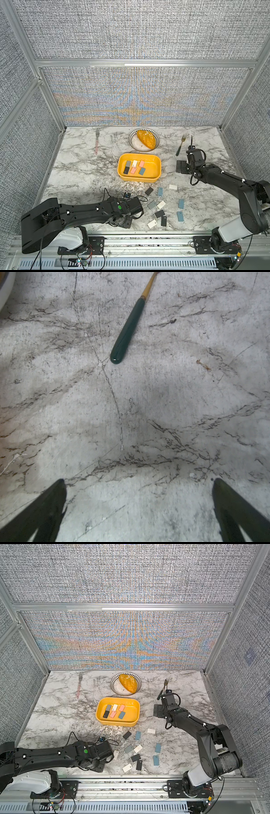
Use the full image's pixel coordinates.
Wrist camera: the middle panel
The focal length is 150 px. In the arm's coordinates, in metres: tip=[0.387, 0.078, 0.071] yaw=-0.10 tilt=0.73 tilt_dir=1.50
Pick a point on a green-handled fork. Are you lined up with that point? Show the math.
Green-handled fork: at (127, 330)
Spot straight below the gripper: (142, 474)
Gap right in the image ≈ -0.018 m
Gap up in the image ≈ 0.146 m
Image right, in the arm's axes = (cos(yaw), sin(yaw)) = (cos(-0.10), sin(-0.10)) = (0.995, -0.100)
Image up, in the arm's axes = (-sin(yaw), cos(yaw)) = (0.100, 0.995)
Move = gap right * image right + gap up * image up = -0.018 * (0.995, -0.100) + 0.146 * (0.100, 0.995) = (-0.003, 0.147) m
Target = tip + move = (0.387, 0.078) + (-0.003, 0.147) = (0.384, 0.225) m
Length of the move = sqrt((-0.003)^2 + 0.147^2) = 0.147 m
Lined up (within 0.02 m)? 0.147 >= 0.02, so no
